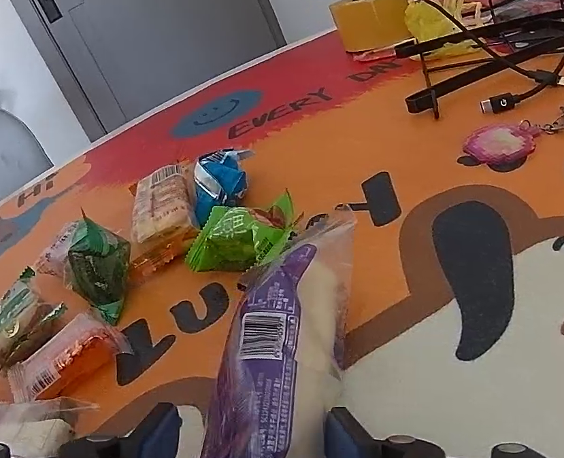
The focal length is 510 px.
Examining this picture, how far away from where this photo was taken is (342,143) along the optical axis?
33.5 centimetres

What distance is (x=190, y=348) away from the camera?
224 mm

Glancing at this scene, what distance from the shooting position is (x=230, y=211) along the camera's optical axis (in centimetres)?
24.8

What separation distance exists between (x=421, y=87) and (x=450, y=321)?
235 mm

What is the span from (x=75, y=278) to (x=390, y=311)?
0.170 m

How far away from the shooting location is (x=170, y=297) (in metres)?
0.261

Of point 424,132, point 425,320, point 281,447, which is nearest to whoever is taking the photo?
point 281,447

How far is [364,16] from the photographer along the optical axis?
0.459 m

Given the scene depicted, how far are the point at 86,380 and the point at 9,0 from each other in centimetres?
184.2

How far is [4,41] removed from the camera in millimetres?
1600

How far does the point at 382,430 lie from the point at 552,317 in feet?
0.253

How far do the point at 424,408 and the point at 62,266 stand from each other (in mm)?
233

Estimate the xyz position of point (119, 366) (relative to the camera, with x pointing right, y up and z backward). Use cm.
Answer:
(-7.8, -6.5, -23.0)

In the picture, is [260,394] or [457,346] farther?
[457,346]

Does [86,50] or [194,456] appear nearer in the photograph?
[194,456]

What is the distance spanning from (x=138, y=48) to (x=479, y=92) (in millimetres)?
1728

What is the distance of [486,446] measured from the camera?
14.0 centimetres

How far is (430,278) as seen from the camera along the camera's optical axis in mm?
208

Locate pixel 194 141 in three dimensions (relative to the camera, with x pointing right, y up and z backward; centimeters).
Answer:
(-7.6, 7.8, -44.0)

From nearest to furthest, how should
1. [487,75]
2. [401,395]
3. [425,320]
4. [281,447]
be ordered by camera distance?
[281,447] < [401,395] < [425,320] < [487,75]

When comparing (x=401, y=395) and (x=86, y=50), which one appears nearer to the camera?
(x=401, y=395)

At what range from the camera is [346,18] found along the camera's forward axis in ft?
1.541

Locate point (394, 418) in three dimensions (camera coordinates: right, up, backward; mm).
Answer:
(39, -63, -160)
